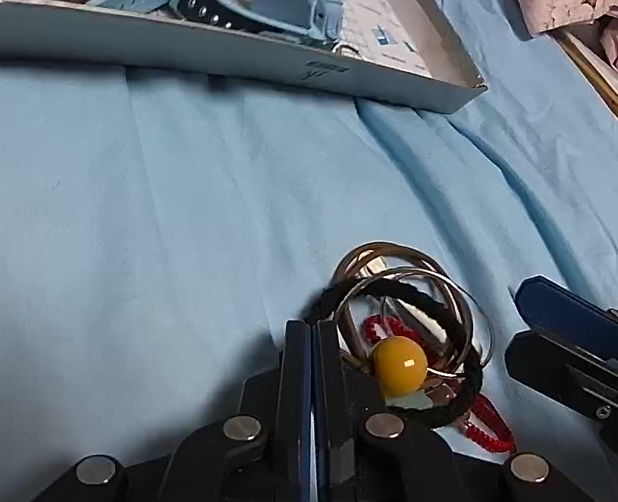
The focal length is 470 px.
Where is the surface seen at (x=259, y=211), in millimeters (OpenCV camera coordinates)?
(-16, -13, 150)

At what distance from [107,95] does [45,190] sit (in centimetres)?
4.5

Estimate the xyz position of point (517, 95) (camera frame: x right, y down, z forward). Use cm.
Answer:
(16.8, -12.2, 33.3)

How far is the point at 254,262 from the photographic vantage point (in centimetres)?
13.6

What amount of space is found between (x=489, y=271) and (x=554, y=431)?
2.83 inches

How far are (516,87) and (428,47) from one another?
0.085 metres

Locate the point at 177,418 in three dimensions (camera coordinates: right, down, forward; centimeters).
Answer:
(-2.8, 3.7, 9.5)

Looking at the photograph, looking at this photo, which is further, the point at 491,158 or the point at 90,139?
the point at 491,158

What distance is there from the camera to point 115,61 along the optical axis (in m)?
0.137

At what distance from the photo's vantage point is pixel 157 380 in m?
0.097

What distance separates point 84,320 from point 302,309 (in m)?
0.062

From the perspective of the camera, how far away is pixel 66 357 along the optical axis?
8.8 cm

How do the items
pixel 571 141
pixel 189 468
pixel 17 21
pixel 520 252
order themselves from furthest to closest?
pixel 571 141 > pixel 520 252 > pixel 17 21 > pixel 189 468

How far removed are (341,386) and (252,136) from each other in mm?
108

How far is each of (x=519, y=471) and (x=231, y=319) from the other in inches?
3.08

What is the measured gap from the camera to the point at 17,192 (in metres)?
0.101

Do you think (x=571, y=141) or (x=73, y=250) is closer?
(x=73, y=250)

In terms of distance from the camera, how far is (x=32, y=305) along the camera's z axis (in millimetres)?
89

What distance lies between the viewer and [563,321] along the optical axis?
0.169 m

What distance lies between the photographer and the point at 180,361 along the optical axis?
103 mm

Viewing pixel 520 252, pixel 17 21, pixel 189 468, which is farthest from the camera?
pixel 520 252

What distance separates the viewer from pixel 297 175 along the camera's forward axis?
6.74 inches

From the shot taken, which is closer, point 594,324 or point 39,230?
point 39,230
